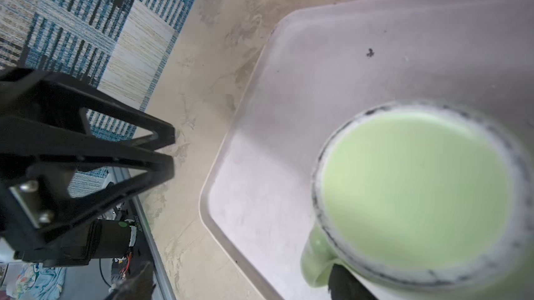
1. How far forward is the white tray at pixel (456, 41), measured from the fingertips along where the gripper points?
A. 106mm B. 75mm
A
2. Alignment to the white tray, two components please: lateral and vertical.
A. right by 155mm and up by 90mm B. right by 155mm and down by 90mm C. left by 155mm and down by 90mm D. left by 155mm and up by 90mm
A
